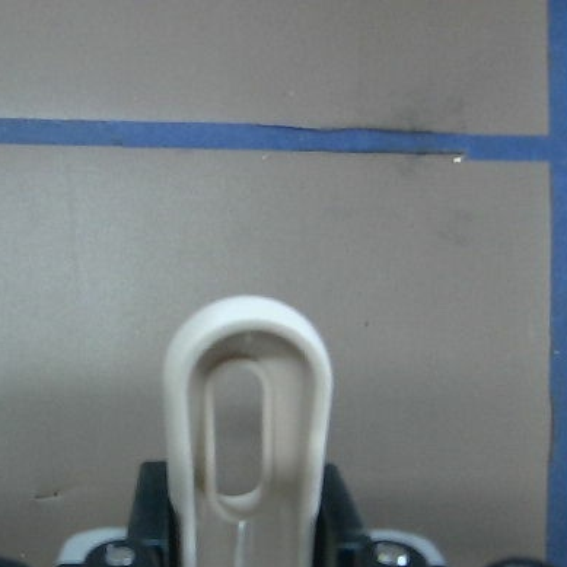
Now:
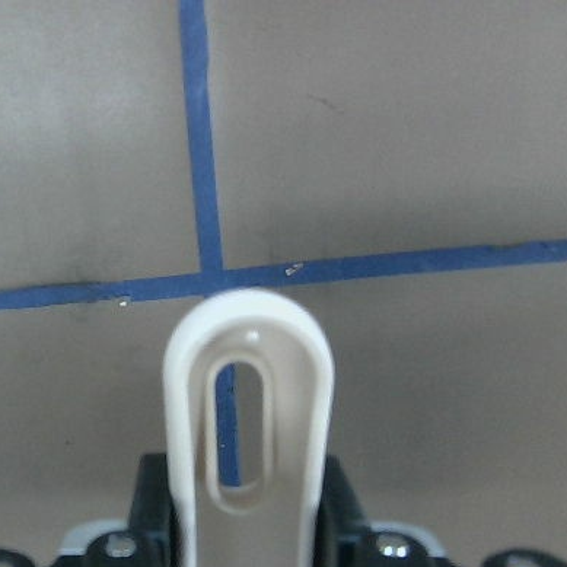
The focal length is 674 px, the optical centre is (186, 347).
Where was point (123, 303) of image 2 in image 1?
[457, 160]
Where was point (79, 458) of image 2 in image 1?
[379, 342]
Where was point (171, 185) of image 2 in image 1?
[525, 38]
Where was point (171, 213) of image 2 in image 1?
[522, 67]
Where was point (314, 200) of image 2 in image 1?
out of view
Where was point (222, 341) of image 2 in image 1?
moved
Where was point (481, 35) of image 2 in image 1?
out of view
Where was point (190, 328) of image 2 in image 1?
moved
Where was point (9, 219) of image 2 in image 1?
[343, 52]
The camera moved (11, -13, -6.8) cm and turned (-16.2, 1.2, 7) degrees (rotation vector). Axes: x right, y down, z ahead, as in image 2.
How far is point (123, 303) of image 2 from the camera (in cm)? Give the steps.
In image 1: (457, 160)
Lens distortion: small
Corrected for the turn = (457, 160) rotated by (16.2, -1.2, -7) degrees = (437, -104)
Shift in y = -104 − 303 = -407 px
Pixels from centre = -104 − 347 = -451 px
Depth = (focal length × move down − pixels from centre × move ahead) ÷ shift = (674 × (-13) − (-451) × (-6.8)) ÷ (-407) = (-8762 − 3066.8) ÷ (-407) = -11828.8 ÷ (-407) = 29.1 cm
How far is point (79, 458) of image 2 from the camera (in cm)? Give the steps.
In image 1: (379, 342)
Lens distortion: small
Corrected for the turn = (379, 342) rotated by (16.2, -1.2, -7) degrees = (359, 123)
Shift in y = 123 − 458 = -335 px
Pixels from centre = 123 − 347 = -224 px
Depth = (focal length × move down − pixels from centre × move ahead) ÷ shift = (674 × (-13) − (-224) × (-6.8)) ÷ (-335) = (-8762 − 1523.2) ÷ (-335) = -10285.2 ÷ (-335) = 30.7 cm
